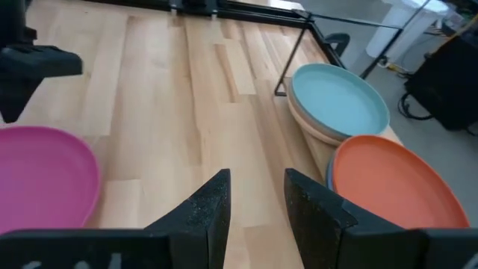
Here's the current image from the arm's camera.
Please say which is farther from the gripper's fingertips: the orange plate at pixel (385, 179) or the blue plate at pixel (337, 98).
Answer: The blue plate.
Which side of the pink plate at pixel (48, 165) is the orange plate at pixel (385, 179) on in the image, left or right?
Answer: Right.
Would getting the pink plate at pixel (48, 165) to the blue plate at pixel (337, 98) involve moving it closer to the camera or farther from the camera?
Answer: Farther.
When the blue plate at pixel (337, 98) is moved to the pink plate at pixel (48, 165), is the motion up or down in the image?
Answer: Down.
